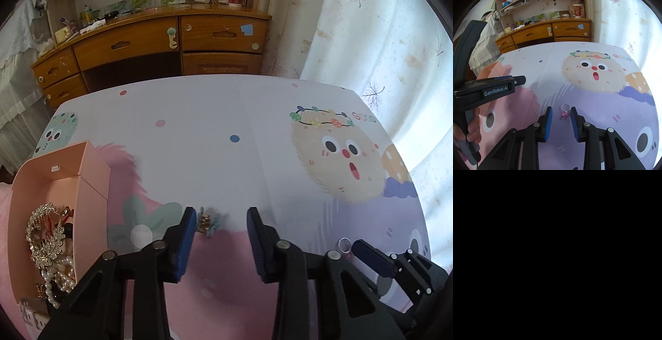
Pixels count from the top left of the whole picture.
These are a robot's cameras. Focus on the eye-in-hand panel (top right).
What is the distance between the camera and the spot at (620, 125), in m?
Approximately 0.088 m.

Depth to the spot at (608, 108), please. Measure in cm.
11.0 cm, roughly.

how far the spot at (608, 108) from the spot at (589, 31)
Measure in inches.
approx 28.5 in

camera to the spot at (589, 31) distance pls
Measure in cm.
54.9 cm or so.

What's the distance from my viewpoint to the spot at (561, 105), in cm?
Somewhere near 12.4 cm.

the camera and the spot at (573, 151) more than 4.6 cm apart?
Yes.

